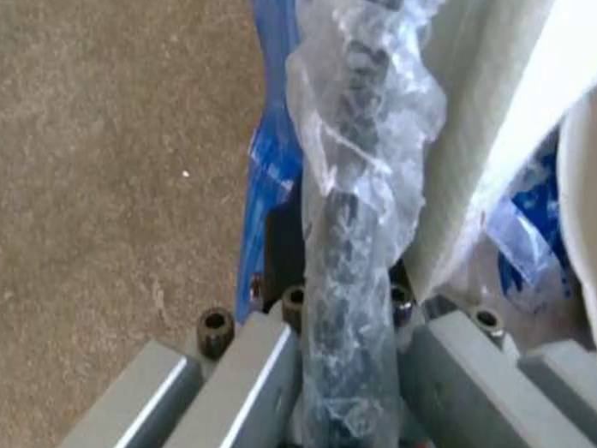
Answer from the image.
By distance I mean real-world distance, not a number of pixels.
Prompt: What's the spatial distance between the point at column 223, row 291 and the point at column 88, row 339? No need to be exact.
Response: 109 mm

Prompt: The point at column 56, row 297 — depth? No need to be exact.
Response: 326 mm

Prompt: From where this photo was taken, how far away is the point at column 62, row 92? No need to be exact.
Response: 352 mm

Prompt: What's the distance from my viewpoint to the point at column 8, row 6? No need to be exact.
Response: 361 mm

Prompt: Is the point at column 11, row 153 in excess of 500 mm from the lens? Return a boolean.
Response: false

Prompt: Depth of the point at column 223, row 291 from the viewer? No need to be exact.
Response: 334 mm

Prompt: Please tell me the depth of the point at column 13, row 239 as seen from the camera. No need to be exact.
Response: 331 mm

